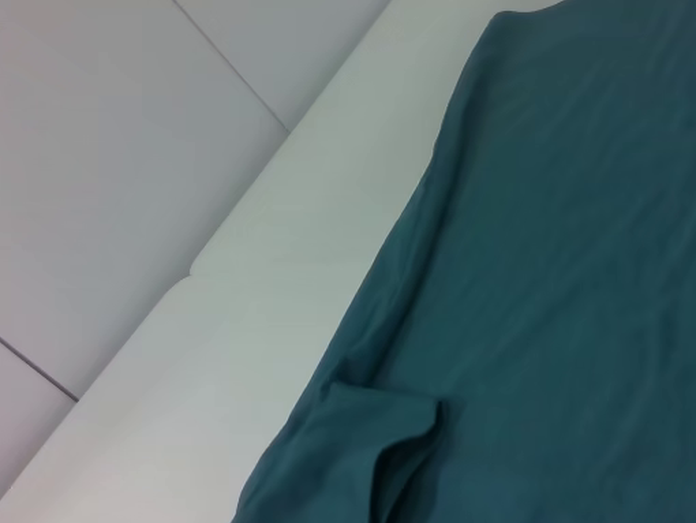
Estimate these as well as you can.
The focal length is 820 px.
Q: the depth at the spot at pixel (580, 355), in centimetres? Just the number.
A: 38.6
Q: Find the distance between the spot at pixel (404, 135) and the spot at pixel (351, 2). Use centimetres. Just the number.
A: 37.7
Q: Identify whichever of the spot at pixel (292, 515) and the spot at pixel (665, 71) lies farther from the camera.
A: spot at pixel (665, 71)
